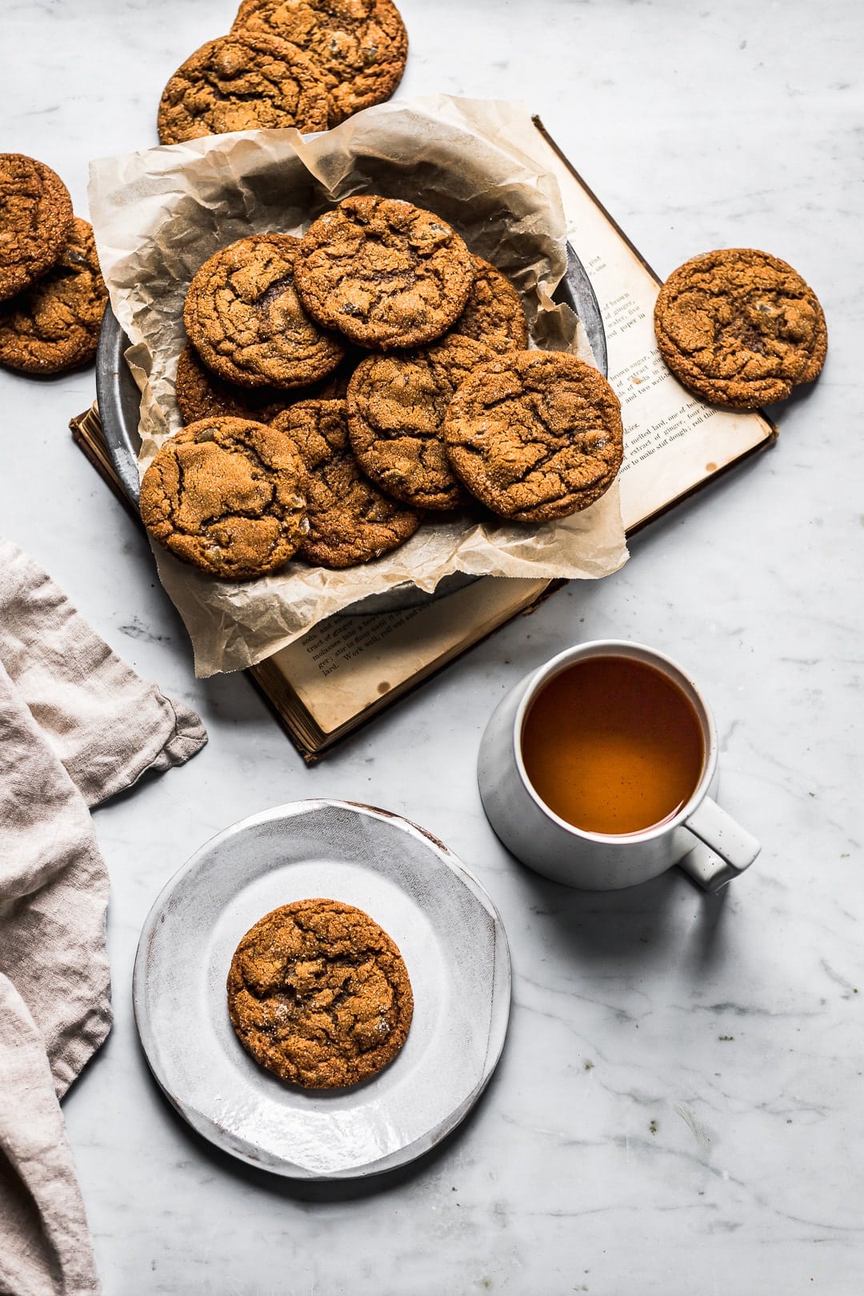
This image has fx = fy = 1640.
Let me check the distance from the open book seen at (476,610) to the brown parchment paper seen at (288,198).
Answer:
20.1 cm.
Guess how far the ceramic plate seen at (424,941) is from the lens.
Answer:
70.0 cm.
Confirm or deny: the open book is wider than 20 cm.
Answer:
Yes.
